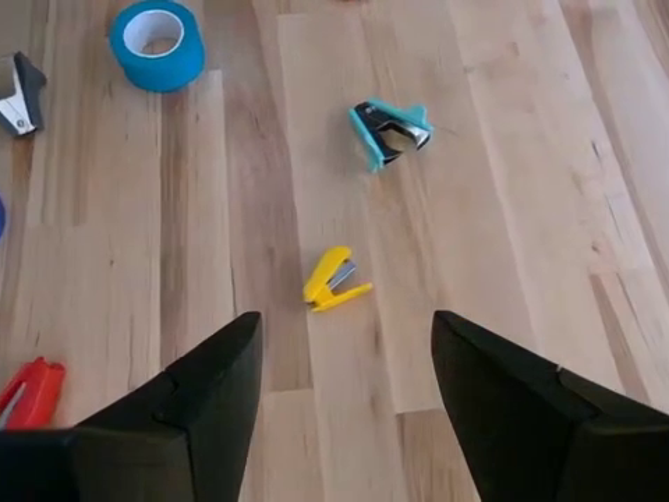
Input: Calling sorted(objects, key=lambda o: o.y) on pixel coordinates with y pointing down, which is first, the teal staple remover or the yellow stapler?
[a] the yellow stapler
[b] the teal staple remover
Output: b
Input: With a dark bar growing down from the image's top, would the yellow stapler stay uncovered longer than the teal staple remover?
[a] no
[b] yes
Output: b
